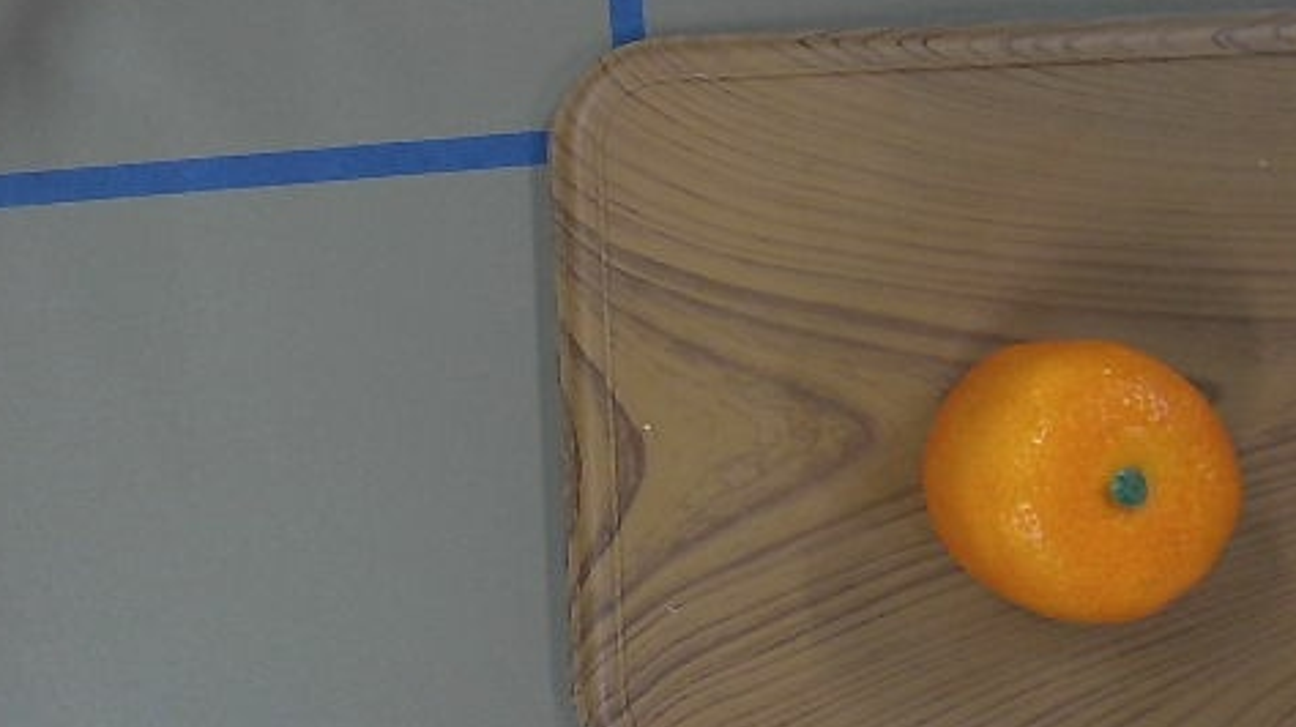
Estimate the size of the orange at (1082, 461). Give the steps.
True size ≈ 6.8 cm
Opposite edges: (1082, 343), (1082, 621)
Size in the image = 621 - 343 = 278 px
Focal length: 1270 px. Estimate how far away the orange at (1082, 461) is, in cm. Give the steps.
Depth = focal length · true size / size in the image = 1270 · 6.8 / 278 = 31.1 cm
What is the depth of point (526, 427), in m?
0.372
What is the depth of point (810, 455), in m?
0.358
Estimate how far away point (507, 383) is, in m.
0.372
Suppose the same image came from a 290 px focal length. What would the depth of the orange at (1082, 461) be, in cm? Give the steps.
Depth = focal length · true size / size in the image = 290 · 6.8 / 278 = 7.1 cm
